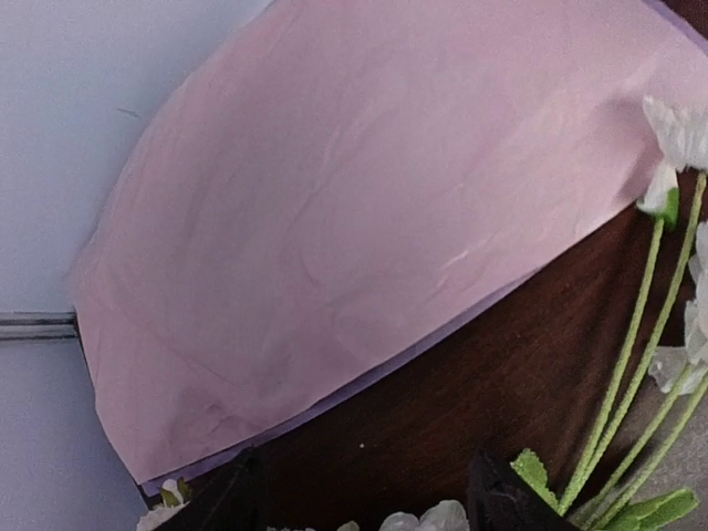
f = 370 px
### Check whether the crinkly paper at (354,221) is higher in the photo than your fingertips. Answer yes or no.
yes

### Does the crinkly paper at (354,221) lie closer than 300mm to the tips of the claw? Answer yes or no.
yes

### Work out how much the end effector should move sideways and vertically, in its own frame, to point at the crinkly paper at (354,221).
7mm to the left, 33mm up

